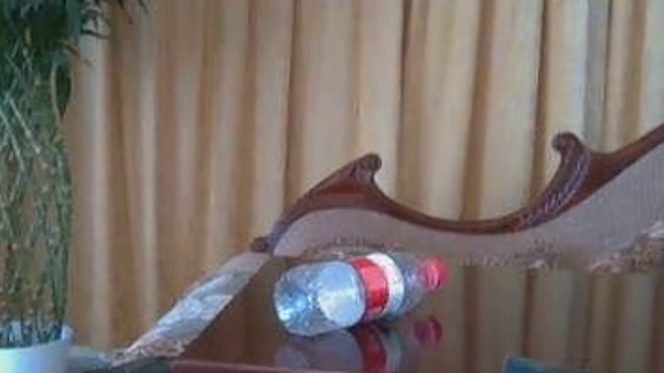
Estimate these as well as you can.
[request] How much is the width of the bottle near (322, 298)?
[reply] 2.3 inches.
